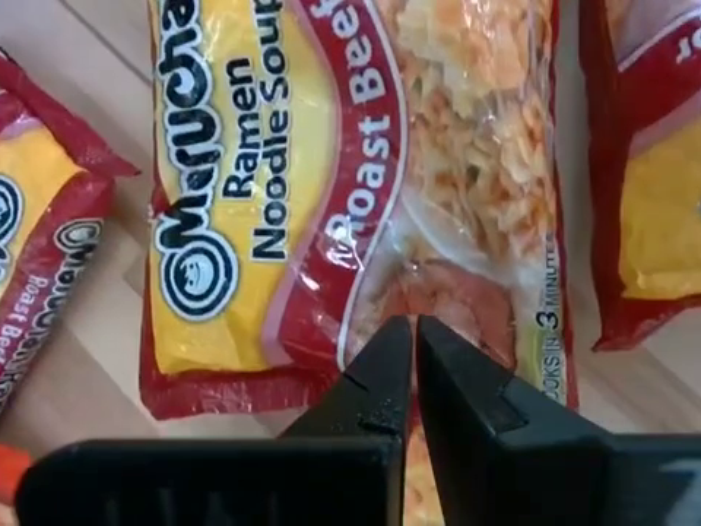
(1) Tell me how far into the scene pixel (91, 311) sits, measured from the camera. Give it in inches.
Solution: Its depth is about 7.1 in.
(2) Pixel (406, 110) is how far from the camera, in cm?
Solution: The depth is 11.0 cm.
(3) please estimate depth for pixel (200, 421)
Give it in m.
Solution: 0.167 m or so.
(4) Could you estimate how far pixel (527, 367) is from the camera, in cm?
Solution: 10.8 cm from the camera.
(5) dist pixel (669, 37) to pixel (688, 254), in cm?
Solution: About 4.4 cm apart.
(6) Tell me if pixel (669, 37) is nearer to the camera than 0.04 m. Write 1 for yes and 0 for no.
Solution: 0
